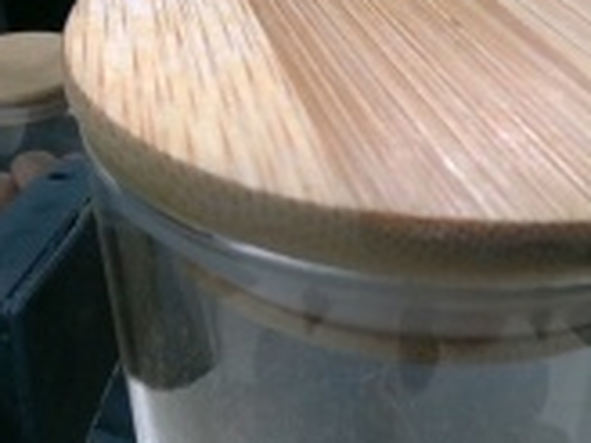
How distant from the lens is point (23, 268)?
0.071 meters

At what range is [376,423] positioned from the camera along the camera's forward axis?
5.6 cm

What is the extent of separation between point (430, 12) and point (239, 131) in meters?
0.025

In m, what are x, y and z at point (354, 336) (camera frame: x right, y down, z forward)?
(0.004, 0.007, 0.050)

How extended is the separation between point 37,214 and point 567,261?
55mm

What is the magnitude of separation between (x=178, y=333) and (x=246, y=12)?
2.6 centimetres

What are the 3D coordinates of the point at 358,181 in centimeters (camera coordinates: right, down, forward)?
(0.4, -0.2, 4.6)

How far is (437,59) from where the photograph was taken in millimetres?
59

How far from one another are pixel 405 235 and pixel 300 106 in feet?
0.043

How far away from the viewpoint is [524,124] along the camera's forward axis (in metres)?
0.052

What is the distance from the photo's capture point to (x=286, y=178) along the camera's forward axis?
0.046 meters

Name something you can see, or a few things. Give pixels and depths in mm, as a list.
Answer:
- round bamboo lid [445, 77]: 56 mm

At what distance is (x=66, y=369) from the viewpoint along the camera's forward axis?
7.7 centimetres

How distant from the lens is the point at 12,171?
0.355m

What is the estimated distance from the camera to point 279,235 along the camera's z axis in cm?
4.7
